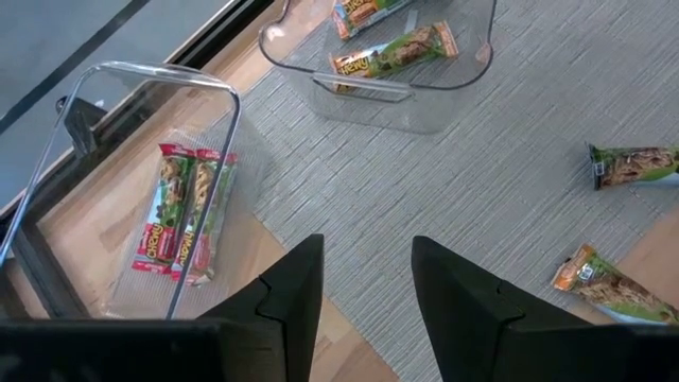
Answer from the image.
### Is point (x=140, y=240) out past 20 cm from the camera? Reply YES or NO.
YES.

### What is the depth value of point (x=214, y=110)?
37.7 cm.

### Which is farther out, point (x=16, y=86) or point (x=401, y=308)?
Point (x=16, y=86).

